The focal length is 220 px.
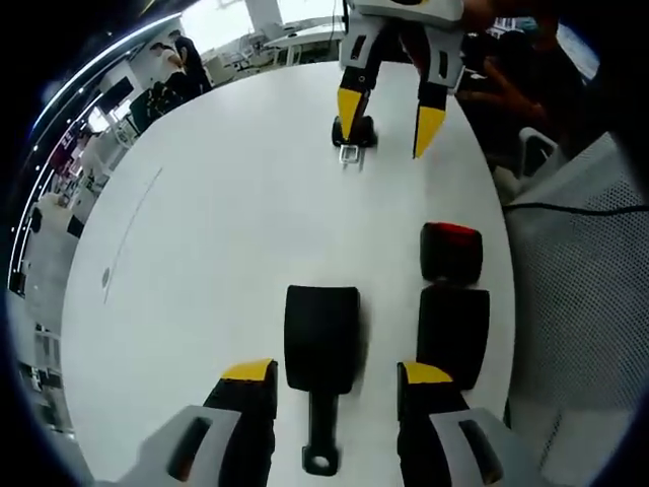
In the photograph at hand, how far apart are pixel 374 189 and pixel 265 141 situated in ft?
0.574

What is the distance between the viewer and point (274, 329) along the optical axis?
0.164 meters

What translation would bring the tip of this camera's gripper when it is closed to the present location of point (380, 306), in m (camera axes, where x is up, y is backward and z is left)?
(0.021, -0.046, -0.033)

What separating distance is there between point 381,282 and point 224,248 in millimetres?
156

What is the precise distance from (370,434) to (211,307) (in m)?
0.179

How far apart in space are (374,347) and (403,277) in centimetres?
6.0

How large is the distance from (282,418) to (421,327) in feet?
0.429

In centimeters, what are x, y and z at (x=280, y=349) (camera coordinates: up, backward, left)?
(-7.3, -15.7, 4.3)

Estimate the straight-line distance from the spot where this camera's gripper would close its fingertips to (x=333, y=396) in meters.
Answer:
0.048

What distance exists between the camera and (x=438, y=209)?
0.617ft

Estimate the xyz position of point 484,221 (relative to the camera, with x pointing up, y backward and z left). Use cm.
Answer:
(3.7, -17.8, -15.3)

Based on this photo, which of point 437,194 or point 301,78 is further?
point 301,78

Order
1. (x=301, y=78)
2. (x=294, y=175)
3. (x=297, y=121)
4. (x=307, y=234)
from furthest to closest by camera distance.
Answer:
(x=301, y=78) → (x=297, y=121) → (x=294, y=175) → (x=307, y=234)

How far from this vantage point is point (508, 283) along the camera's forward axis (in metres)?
0.152

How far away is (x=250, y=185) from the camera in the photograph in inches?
8.93

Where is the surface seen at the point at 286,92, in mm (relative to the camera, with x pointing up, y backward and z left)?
(324, -323, 93)

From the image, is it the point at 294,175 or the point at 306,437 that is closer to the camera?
the point at 306,437

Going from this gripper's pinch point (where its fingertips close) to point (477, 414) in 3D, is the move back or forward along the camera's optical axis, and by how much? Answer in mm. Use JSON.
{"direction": "back", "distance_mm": 73}

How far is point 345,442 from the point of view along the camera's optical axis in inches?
4.83

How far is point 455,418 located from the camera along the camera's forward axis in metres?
0.047

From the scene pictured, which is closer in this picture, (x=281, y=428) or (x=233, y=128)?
(x=281, y=428)

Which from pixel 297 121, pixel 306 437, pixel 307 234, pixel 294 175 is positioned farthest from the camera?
pixel 297 121

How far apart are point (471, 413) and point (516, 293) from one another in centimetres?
18.1

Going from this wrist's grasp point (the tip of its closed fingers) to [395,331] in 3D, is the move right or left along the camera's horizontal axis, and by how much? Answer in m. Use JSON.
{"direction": "right", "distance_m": 0.044}

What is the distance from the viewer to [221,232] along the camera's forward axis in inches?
8.15

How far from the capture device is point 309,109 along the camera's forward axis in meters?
0.281

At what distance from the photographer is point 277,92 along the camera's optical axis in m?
0.330
